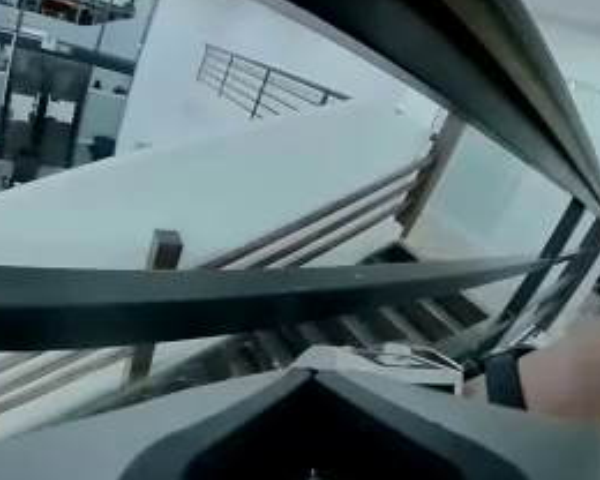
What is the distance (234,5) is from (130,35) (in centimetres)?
226.5

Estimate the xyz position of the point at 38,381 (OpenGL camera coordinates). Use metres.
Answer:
(-1.681, -0.956, -1.910)

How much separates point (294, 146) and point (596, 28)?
219.4 cm

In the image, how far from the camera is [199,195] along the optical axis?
1886 mm

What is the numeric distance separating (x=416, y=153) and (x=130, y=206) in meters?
2.102

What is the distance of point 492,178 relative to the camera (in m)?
3.973

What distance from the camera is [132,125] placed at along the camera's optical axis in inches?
275.85

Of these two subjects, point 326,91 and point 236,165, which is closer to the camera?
point 236,165

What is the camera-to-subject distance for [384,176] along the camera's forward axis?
2.497 m

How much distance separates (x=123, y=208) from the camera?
1.703m

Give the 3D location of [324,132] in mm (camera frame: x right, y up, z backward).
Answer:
(151, 670, -2098)

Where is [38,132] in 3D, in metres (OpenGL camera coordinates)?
(-5.519, 2.123, -6.105)

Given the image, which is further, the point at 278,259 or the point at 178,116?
the point at 178,116

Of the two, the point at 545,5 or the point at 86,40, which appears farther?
the point at 86,40

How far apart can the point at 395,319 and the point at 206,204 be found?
1.503 meters

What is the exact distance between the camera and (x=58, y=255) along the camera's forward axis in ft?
5.372

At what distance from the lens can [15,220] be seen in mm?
1434

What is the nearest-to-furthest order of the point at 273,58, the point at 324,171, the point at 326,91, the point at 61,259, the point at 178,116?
the point at 61,259 → the point at 324,171 → the point at 326,91 → the point at 273,58 → the point at 178,116

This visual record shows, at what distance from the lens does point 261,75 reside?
4.989m

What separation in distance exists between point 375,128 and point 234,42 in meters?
5.076

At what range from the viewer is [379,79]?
3462mm

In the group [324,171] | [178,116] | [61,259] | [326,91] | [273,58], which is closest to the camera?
[61,259]

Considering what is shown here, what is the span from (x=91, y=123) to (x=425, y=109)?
22.030 ft
